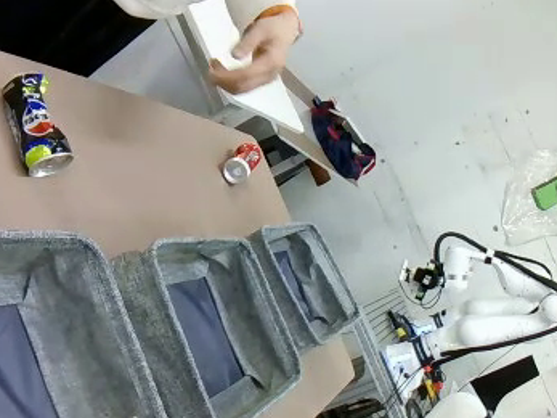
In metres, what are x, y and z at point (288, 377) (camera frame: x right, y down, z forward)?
(0.014, 0.238, 0.805)

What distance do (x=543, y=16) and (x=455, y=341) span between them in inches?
102.51

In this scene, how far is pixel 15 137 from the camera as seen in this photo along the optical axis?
0.594m

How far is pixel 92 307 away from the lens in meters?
0.494

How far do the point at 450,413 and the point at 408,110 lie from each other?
310.9 centimetres

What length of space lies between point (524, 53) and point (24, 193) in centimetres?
374.0

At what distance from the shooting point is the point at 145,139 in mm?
875

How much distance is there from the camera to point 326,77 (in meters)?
3.893

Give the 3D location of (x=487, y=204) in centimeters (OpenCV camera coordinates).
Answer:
(136.8, -4.9, 366.6)

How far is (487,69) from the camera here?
12.131ft

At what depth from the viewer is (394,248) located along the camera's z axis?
12.762ft

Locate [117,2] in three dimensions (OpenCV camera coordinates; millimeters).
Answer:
(-226, -299, 777)

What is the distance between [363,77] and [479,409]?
3.247 m

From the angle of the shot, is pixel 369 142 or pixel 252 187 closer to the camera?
pixel 252 187

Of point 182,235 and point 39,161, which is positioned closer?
point 39,161

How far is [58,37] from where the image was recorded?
31.68 inches

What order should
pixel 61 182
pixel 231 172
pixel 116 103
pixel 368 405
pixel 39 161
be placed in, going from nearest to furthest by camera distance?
pixel 39 161, pixel 61 182, pixel 116 103, pixel 231 172, pixel 368 405

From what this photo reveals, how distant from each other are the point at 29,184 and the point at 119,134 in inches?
9.32

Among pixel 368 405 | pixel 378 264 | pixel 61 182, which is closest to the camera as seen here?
pixel 61 182

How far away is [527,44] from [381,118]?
3.756 ft

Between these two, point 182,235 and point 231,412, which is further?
point 182,235

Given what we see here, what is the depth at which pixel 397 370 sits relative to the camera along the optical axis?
207.4cm

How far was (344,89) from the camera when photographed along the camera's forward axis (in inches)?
159.12
